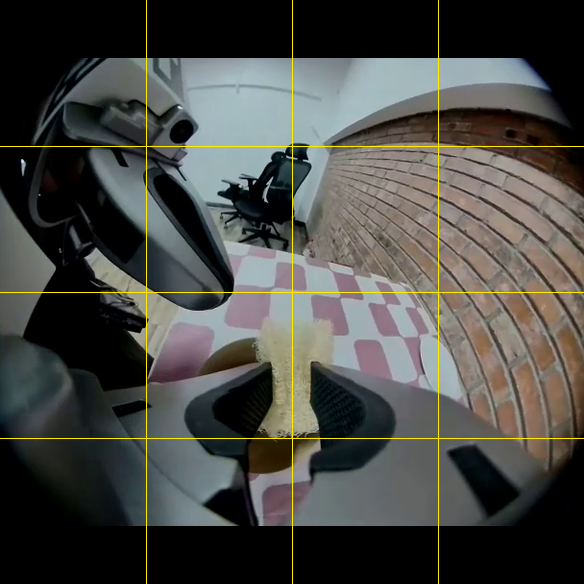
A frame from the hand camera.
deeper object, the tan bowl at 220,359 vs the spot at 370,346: The spot at 370,346.
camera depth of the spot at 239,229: 192.6 cm.
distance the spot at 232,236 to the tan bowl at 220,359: 198.0 cm.
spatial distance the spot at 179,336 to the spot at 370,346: 29.8 cm.
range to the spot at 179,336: 16.3 cm.
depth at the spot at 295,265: 33.2 cm.
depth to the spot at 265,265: 30.7 cm.
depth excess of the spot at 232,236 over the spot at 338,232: 66.5 cm.
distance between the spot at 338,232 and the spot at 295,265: 96.8 cm.
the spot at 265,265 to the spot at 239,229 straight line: 194.9 cm.
